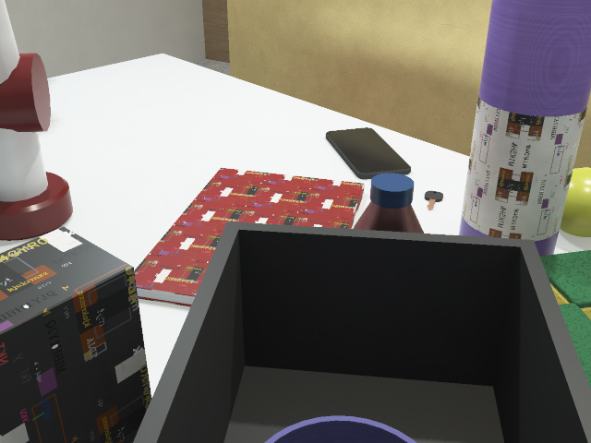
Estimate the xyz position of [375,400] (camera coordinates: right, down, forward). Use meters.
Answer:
(0.056, 0.125, 0.462)

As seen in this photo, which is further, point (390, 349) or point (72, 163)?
point (72, 163)

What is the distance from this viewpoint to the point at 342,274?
1.455 ft

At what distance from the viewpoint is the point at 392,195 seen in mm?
450

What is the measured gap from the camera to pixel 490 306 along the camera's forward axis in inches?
17.40

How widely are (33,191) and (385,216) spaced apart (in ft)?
1.251

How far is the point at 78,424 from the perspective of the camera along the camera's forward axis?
1.110 ft

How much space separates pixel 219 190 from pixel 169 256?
139 millimetres

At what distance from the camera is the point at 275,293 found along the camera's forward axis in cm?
45.7

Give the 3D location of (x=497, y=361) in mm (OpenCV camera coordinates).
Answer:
(141, 98, 463)

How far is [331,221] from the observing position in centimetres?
66.8

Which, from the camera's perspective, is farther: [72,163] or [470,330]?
[72,163]

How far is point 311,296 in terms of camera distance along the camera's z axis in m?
0.455

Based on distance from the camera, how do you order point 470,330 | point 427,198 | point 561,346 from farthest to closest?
point 427,198
point 470,330
point 561,346

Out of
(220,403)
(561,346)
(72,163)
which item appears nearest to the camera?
(561,346)

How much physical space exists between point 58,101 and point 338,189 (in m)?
0.528

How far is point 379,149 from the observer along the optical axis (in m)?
0.840

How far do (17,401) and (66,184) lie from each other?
421mm

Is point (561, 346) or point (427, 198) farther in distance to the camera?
point (427, 198)

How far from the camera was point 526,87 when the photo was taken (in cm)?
51.7

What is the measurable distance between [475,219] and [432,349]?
17.2cm

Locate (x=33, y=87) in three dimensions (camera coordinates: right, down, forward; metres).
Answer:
(-0.239, -0.122, 0.604)

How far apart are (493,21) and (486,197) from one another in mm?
148
